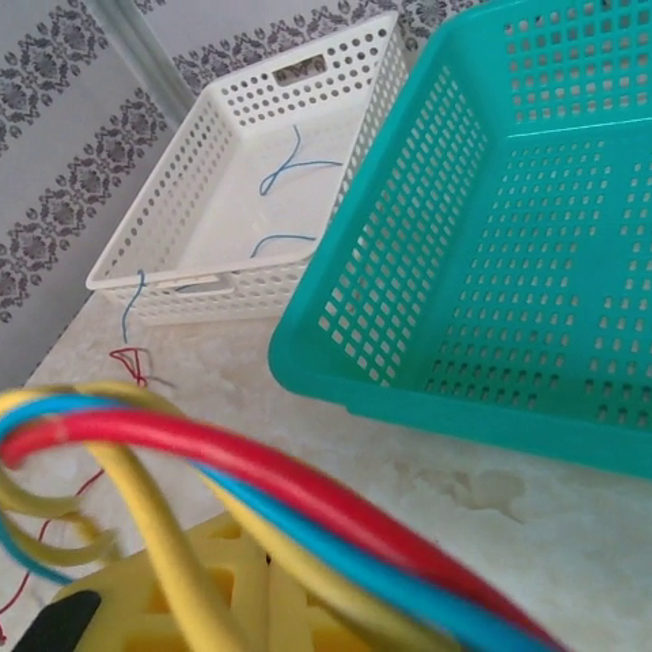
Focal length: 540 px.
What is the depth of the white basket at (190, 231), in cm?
56.7
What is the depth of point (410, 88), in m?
0.384
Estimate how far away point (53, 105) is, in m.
0.665
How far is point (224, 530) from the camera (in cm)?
8.2
